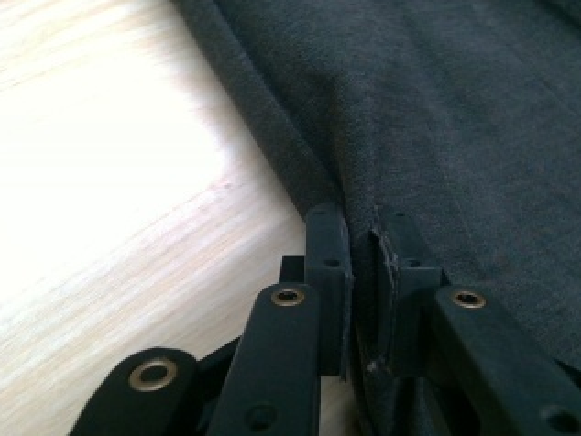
Is distance camera to the spot at (446, 127) smaller than 7 centimetres? (yes/no)
Answer: no
Which sits in front relative to the camera, the spot at (153, 112) or the spot at (2, 332)?
Answer: the spot at (2, 332)
What distance separates the spot at (2, 332) from the spot at (153, 112)? Roughly is fine. Spell it out.
Answer: eight centimetres
